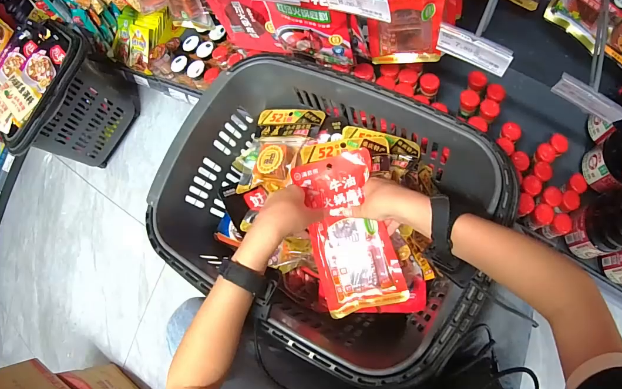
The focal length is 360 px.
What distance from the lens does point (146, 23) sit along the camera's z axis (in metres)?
1.006

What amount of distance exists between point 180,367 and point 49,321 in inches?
49.78

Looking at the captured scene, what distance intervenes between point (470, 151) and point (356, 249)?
0.731 ft

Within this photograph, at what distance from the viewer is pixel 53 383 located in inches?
26.53

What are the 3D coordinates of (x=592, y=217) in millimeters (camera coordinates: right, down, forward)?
(512, 30, 514)

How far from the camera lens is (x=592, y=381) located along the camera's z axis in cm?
18.6

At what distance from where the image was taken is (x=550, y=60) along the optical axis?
2.230ft

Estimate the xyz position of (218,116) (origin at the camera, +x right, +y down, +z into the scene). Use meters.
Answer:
(-0.164, -0.139, 0.616)

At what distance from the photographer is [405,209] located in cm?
41.6

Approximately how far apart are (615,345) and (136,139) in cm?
137.4

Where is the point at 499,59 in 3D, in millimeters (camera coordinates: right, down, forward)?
(196, -148, 328)

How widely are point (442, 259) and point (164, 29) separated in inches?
42.05

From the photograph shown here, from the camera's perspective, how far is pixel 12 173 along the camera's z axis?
135.1 cm

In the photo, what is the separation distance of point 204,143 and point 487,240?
19.20 inches

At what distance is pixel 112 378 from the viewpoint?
879 mm

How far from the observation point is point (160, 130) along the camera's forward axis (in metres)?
1.172

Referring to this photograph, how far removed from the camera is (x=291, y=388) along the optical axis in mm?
442

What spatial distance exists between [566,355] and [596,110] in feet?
0.825
